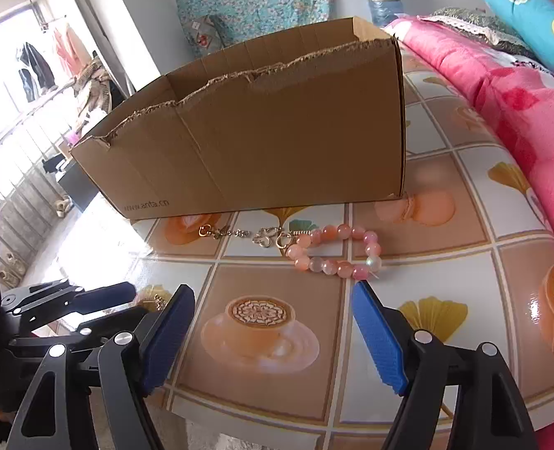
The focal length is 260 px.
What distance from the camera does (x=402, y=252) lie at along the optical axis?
0.473 feet

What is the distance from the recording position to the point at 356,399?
3.91 inches

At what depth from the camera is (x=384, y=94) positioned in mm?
115

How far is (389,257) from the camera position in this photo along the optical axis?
5.75 inches

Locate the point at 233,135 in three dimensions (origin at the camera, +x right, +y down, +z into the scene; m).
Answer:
(-0.028, -0.058, 0.155)

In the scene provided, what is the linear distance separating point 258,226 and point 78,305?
6.36 inches

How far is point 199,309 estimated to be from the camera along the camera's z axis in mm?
163

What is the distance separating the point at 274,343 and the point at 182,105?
0.507ft

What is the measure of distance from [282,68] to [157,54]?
183.2 centimetres

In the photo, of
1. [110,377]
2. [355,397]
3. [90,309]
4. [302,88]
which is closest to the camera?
[110,377]

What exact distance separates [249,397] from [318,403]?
0.124ft

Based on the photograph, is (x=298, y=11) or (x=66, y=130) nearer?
(x=298, y=11)

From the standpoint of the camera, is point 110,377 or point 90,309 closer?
point 110,377

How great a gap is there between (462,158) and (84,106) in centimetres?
223.8

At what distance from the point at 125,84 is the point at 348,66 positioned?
203.1 cm

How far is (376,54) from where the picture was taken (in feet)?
0.325

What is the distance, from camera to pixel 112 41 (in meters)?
1.154

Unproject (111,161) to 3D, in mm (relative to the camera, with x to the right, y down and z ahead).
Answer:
(-151, -58, 192)

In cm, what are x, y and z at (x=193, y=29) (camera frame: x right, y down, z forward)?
(-61.7, -147.3, 142.3)

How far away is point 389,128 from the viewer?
13.1 cm

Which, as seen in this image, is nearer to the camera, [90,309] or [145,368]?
[145,368]

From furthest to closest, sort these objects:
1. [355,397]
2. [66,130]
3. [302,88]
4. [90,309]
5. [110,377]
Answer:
[66,130] → [90,309] → [302,88] → [355,397] → [110,377]

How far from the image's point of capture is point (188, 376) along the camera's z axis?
0.131m
